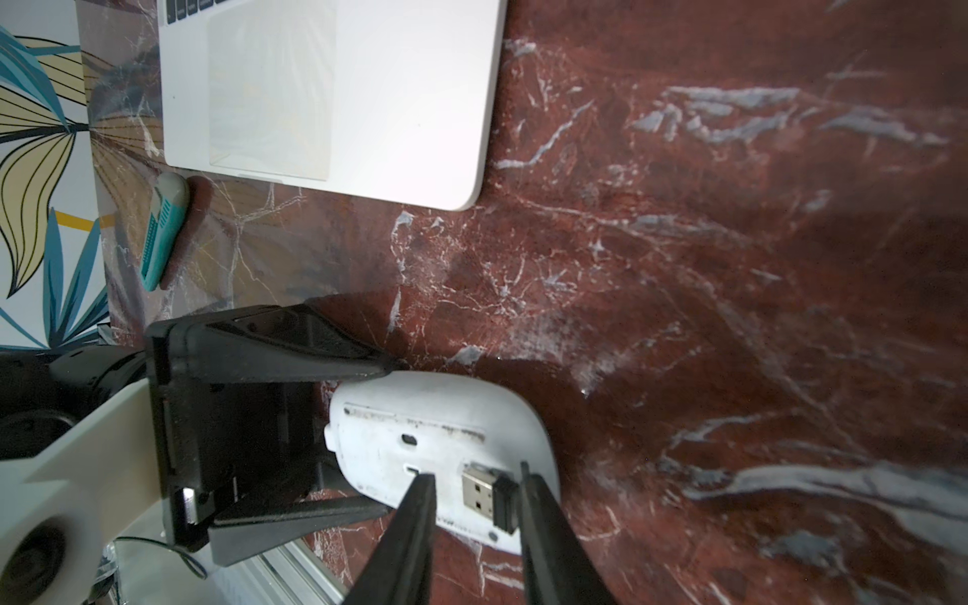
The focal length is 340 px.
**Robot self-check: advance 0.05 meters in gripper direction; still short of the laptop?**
yes

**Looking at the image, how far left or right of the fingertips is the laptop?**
left: 0.070 meters

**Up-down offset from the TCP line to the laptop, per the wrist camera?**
up: 0.096 meters

